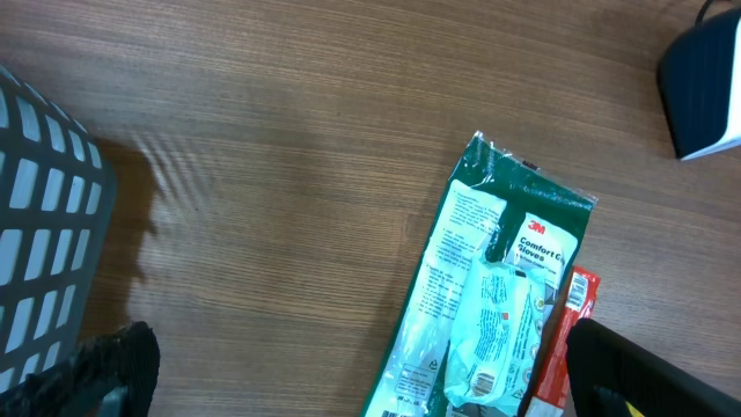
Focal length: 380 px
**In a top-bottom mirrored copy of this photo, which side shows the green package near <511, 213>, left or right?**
right

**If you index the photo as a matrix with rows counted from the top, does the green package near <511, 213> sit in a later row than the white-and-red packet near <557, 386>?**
no

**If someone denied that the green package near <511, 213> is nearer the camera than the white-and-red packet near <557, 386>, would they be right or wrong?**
right

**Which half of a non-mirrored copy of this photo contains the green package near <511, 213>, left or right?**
right

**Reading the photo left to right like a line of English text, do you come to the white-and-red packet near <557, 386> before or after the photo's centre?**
after

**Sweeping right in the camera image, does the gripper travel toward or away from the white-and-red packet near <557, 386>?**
toward

